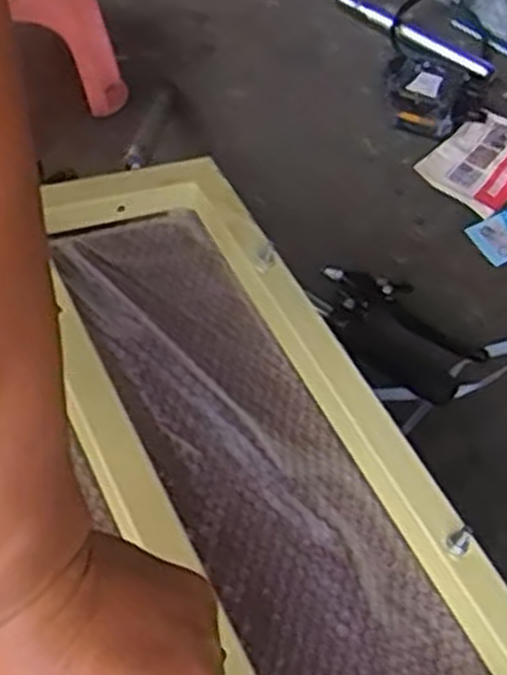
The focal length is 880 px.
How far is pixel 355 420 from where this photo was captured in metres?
0.534

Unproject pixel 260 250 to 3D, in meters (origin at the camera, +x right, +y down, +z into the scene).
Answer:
(0.005, -0.061, 0.609)

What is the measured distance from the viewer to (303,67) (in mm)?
1060

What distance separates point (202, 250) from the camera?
632 mm

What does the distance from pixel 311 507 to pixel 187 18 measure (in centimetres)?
85.0

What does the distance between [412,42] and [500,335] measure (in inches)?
17.30

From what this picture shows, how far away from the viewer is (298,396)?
567 millimetres

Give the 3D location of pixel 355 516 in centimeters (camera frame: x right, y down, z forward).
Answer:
(5.9, 10.3, 51.3)

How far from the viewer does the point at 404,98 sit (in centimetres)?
99.3

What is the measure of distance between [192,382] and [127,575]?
0.222m

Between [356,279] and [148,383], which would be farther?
[356,279]

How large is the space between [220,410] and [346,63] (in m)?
0.673

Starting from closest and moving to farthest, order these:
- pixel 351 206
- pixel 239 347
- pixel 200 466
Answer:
1. pixel 200 466
2. pixel 239 347
3. pixel 351 206

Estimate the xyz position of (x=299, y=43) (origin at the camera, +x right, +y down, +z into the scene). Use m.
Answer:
(0.058, -0.373, 1.093)

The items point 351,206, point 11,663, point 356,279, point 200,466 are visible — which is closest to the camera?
point 11,663

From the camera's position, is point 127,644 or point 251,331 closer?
point 127,644

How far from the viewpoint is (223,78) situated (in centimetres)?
107.2

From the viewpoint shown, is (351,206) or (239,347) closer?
(239,347)

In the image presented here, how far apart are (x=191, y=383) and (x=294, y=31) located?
2.365ft

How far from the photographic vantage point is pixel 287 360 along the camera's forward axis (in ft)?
1.899

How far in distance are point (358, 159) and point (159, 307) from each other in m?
0.453

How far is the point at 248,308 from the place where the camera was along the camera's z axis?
60.2cm

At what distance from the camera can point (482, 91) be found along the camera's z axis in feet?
3.381
